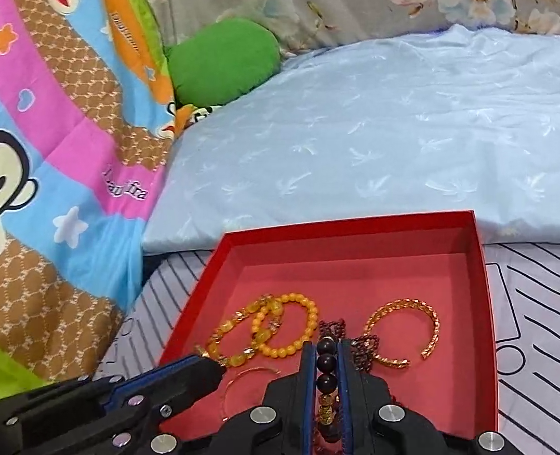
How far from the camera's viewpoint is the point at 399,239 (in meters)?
0.262

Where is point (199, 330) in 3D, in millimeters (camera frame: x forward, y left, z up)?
(278, 76, -91)

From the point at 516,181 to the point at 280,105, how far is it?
0.496m

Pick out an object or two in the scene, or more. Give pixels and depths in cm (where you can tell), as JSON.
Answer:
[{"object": "gold cuff", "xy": [404, 334], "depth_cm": 21.6}, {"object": "yellow bead bracelets", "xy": [269, 326]}, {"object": "red tray", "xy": [485, 319], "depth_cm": 16.5}, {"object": "dark beaded bracelet", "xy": [326, 371]}]

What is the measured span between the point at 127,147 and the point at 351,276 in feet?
1.757

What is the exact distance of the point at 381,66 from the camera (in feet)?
2.145

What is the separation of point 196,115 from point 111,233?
47.7 centimetres

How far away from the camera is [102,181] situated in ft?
1.613

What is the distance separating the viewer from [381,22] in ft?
2.547

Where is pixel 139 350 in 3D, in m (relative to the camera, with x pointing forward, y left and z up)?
(0.321, 0.164, -0.131)

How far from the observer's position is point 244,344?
27.1 centimetres

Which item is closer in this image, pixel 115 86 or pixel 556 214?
pixel 556 214

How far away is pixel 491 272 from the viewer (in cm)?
22.1

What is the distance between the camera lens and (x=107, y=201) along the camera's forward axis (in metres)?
0.500

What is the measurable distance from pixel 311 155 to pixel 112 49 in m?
0.535

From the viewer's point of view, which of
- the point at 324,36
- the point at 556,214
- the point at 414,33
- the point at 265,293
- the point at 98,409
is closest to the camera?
the point at 98,409

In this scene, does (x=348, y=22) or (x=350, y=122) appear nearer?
(x=350, y=122)

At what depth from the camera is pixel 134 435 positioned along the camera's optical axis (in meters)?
0.083
